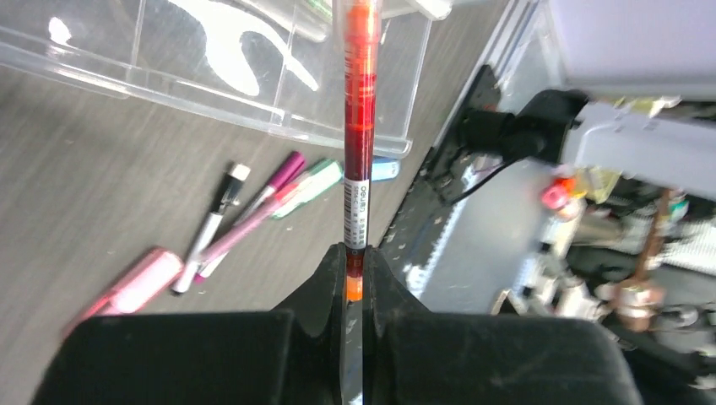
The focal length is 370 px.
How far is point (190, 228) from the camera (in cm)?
28.8
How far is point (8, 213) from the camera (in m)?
0.213
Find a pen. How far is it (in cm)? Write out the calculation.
Location: (227, 196)
Edges: (183, 293), (243, 165)
Apparent size = sqrt((243 - 183)**2 + (293 - 165)**2) = 141 px
Real size ~ 11.2 cm
Depth = focal length * real size / apparent size = 370 * 11.2 / 141 = 29.4 cm
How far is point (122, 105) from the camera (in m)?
0.240
